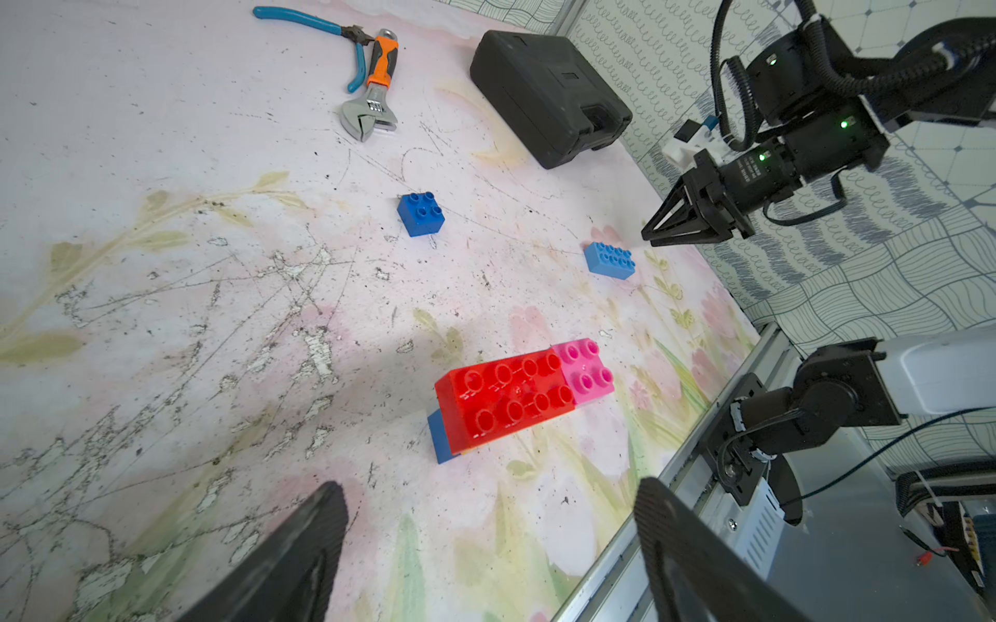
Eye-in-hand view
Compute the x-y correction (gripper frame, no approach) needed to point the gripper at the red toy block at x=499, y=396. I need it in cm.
0.4 right and 2.0 down

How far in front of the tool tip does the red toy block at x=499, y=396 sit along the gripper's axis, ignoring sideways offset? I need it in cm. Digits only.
6.2

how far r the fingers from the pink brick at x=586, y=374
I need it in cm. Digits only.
10.3

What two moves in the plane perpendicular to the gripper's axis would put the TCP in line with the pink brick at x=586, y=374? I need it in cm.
5.0 right and 2.6 down

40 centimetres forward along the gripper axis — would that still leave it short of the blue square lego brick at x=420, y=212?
No

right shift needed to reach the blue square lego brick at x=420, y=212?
No

